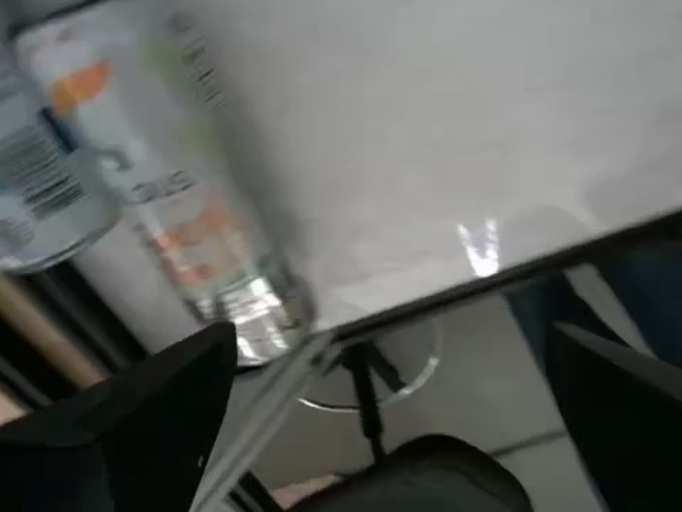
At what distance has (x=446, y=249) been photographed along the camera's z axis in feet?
0.891

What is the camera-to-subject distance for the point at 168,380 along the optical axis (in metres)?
0.076

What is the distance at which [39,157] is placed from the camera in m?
0.160

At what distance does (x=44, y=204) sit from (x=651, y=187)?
30.2 cm

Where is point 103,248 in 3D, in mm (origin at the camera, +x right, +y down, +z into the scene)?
(-128, -4, 247)

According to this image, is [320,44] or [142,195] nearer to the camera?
[142,195]

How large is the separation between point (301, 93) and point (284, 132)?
0.021 metres

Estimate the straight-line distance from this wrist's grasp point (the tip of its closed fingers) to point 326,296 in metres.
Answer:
0.175

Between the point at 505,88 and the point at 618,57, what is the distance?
0.181 ft

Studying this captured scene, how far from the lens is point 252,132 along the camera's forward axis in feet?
0.718

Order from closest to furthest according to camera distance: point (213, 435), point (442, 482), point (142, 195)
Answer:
point (213, 435), point (142, 195), point (442, 482)

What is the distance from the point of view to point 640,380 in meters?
0.074

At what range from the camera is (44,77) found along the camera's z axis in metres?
0.141

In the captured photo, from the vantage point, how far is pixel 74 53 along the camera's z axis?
13.7 centimetres

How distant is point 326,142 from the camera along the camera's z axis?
0.739ft

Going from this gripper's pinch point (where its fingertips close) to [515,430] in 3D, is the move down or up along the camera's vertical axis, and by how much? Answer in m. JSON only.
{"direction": "down", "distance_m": 0.579}

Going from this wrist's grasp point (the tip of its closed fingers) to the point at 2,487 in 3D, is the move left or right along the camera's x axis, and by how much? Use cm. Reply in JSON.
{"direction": "left", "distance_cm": 4.5}

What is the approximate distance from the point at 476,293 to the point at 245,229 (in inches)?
6.72

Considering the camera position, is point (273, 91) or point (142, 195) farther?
point (273, 91)

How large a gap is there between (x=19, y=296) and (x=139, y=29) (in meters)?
0.177

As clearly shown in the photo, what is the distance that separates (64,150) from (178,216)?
0.150ft

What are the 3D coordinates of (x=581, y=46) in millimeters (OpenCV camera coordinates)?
(111, -97, 210)

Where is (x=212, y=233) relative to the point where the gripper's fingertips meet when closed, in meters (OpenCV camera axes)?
(-0.061, -0.029, 0.069)

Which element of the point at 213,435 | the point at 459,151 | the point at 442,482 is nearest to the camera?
the point at 213,435

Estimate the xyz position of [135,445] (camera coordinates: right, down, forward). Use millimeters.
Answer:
(-30, 28, 67)

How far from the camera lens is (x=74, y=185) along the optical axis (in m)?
0.168

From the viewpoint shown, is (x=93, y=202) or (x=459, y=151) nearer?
(x=93, y=202)
